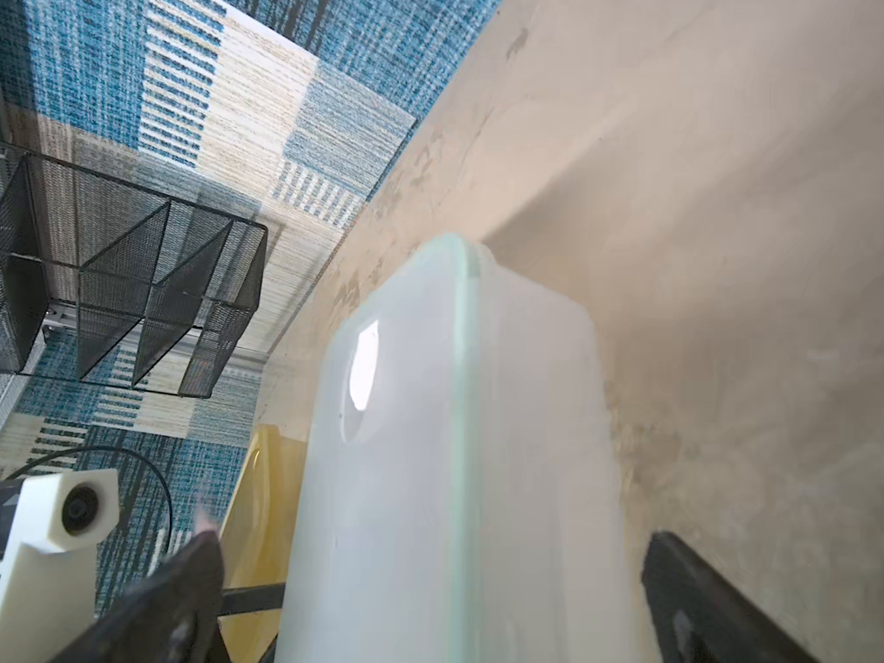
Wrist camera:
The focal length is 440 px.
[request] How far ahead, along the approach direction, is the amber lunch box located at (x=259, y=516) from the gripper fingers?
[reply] ~14 centimetres.
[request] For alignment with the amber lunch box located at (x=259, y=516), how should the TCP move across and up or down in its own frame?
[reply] 12 centimetres left, 16 centimetres down.
